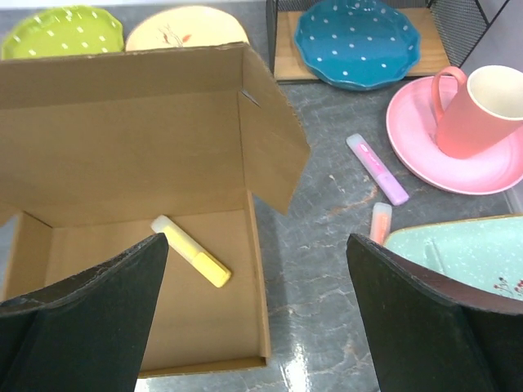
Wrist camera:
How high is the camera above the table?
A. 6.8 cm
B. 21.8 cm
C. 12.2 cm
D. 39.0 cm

D

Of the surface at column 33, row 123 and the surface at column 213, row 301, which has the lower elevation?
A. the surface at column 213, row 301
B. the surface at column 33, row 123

A

